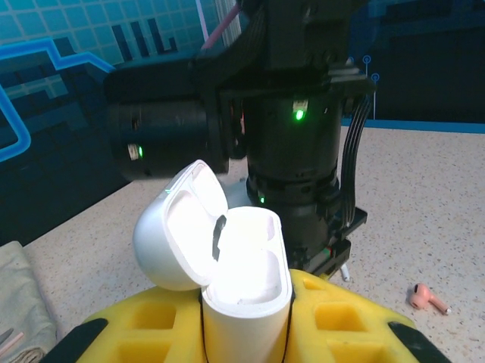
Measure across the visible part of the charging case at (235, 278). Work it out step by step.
True size ≈ 4.6 cm
Opposite edges: (167, 185), (284, 344)
Apparent size = √((284 - 167)² + (344 - 185)²) = 197 px
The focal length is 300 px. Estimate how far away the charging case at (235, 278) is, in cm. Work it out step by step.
Distance = focal length · true size / apparent size = 300 · 4.6 / 197 = 7.0 cm
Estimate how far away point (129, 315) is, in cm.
6.3
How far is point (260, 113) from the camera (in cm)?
14.8
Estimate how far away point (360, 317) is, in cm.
6.4
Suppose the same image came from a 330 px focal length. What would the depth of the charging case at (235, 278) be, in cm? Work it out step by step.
Distance = focal length · true size / apparent size = 330 · 4.6 / 197 = 7.7 cm
